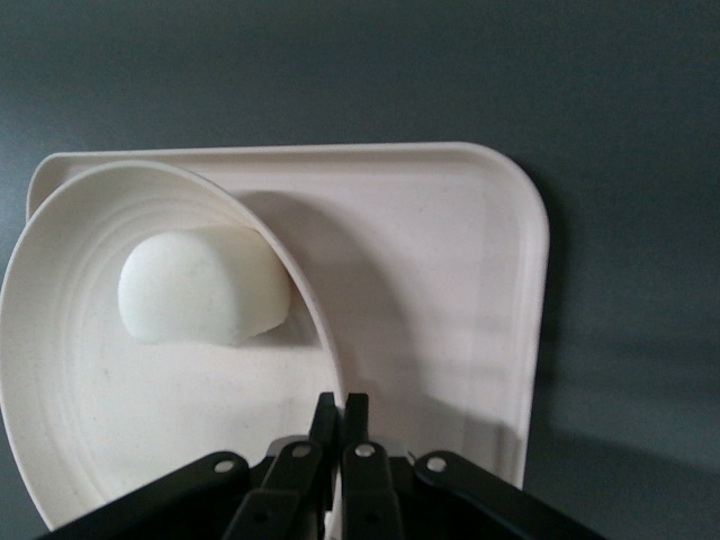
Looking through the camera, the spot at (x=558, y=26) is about 0.150 metres away.
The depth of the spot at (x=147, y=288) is 0.157 metres.
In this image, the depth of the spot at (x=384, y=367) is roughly 0.181 metres.
